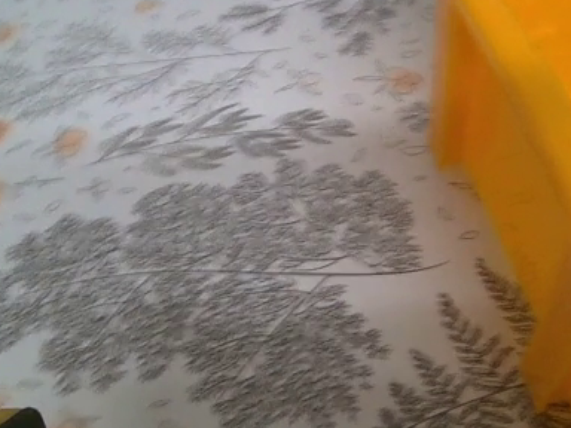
I'd like to know how much farther the spot at pixel x=153, y=130 is than the spot at pixel x=92, y=345 from where the camera is. I need it in millimetres.
approximately 60 millimetres
What's the difference between how far the spot at pixel x=302, y=244 is and how far the spot at pixel x=428, y=401 is from the camera? I need it in millimetres.
approximately 41 millimetres
How far off is the spot at pixel x=320, y=321 from the spot at pixel x=92, y=345? I need it in millimetres.
approximately 76 millimetres
Distance, the spot at pixel x=302, y=244 to the spot at pixel x=448, y=336? I need it in millimetres.
approximately 59 millimetres
Estimate depth: the spot at pixel x=320, y=321. I need it in millimetres.
approximately 183 millimetres
depth from camera for the spot at pixel x=436, y=263
I need it in millimetres.
approximately 189 millimetres
Is the gap between the camera and the spot at pixel x=448, y=336 smaller than 80 millimetres?
no
